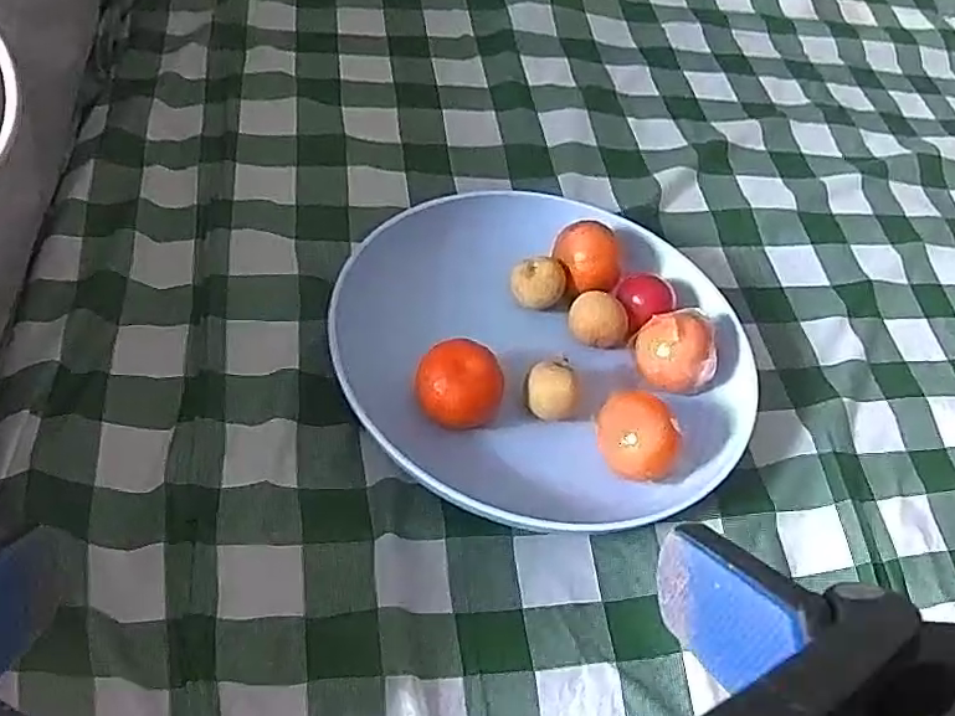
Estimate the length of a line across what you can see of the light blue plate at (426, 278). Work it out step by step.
Actual size ~ 19.0 cm
Edges: (334, 288), (748, 437)
Apparent size = sqrt((748 - 334)**2 + (437 - 288)**2) = 440 px
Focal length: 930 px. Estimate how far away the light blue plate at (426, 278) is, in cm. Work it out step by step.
Distance from the camera = focal length * actual size / apparent size = 930 * 19.0 / 440 = 40.2 cm
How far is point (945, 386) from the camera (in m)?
0.42
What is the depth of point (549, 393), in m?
0.38
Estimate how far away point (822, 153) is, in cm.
53.8
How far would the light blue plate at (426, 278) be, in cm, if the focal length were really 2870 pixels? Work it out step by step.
Distance from the camera = focal length * actual size / apparent size = 2870 * 19.0 / 440 = 123.9 cm
